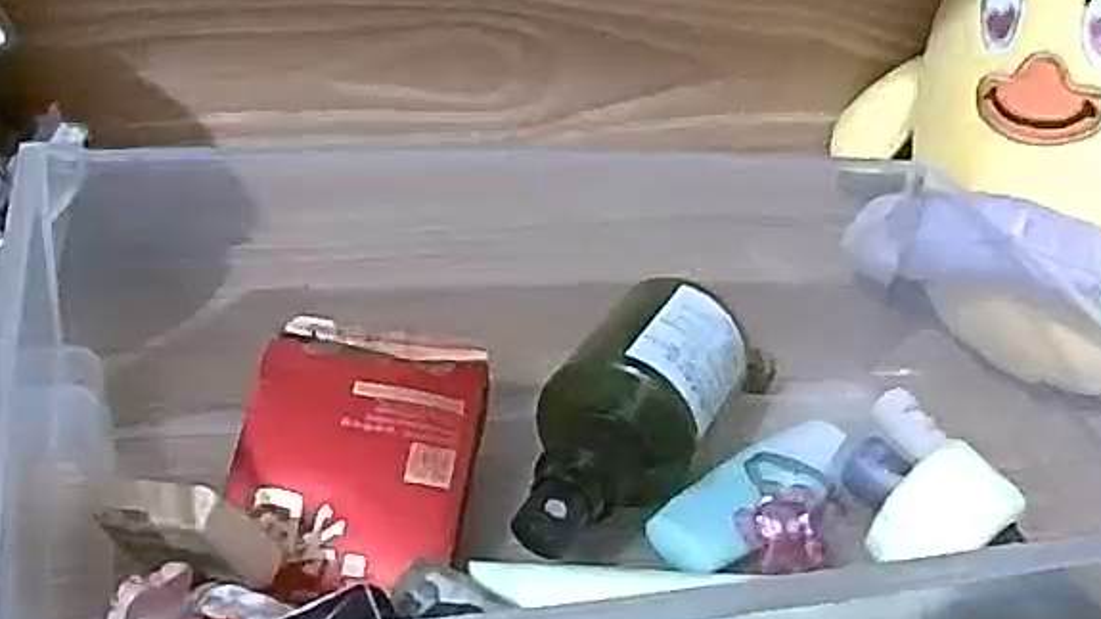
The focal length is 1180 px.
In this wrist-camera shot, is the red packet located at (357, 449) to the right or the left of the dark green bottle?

Left.

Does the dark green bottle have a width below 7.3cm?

Yep.

